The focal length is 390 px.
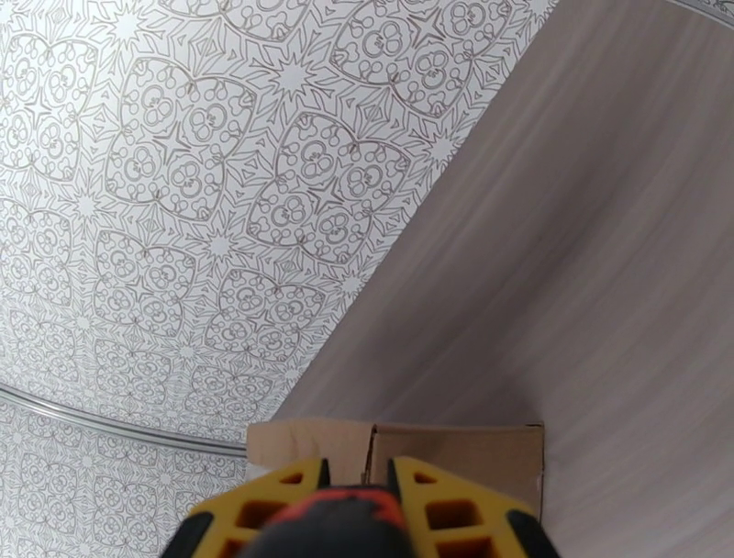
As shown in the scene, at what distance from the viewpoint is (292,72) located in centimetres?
36.9

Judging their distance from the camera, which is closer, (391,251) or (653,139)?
(653,139)

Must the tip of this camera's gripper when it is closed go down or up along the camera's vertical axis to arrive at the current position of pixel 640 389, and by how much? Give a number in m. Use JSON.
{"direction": "down", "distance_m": 0.023}

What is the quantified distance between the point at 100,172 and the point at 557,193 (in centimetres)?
51.7

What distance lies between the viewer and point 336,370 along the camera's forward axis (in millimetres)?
579

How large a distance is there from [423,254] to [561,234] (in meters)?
0.191

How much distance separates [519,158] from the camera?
1.138 ft

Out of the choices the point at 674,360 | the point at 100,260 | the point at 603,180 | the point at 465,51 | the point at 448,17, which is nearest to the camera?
the point at 674,360

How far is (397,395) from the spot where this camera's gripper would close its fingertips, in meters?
0.354

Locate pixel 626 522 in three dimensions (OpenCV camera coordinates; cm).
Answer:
(17.7, 16.1, 16.5)

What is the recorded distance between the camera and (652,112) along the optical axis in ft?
0.698

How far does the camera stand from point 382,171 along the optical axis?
473 mm

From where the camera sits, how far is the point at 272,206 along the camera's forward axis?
479 millimetres

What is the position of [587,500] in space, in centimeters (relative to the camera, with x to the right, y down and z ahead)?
(15.9, 15.5, 20.0)

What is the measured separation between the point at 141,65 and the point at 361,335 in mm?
456

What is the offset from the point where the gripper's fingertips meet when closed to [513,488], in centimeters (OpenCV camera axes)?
(9.9, 9.0, 12.5)

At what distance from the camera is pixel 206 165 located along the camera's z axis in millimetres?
422

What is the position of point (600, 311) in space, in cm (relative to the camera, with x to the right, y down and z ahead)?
(17.4, 2.2, 24.0)

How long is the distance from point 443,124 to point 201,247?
358mm

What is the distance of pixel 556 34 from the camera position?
31.6 centimetres

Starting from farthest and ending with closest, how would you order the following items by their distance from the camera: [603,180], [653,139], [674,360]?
1. [603,180]
2. [653,139]
3. [674,360]

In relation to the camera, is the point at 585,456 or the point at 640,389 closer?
the point at 640,389

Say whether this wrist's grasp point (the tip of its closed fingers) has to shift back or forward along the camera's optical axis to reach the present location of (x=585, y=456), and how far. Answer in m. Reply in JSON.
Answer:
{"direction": "forward", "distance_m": 0.126}

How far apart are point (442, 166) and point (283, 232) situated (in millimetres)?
227

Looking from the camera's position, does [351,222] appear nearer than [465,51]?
No

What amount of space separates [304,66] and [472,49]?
19.6cm

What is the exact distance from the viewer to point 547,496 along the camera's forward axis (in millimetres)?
230
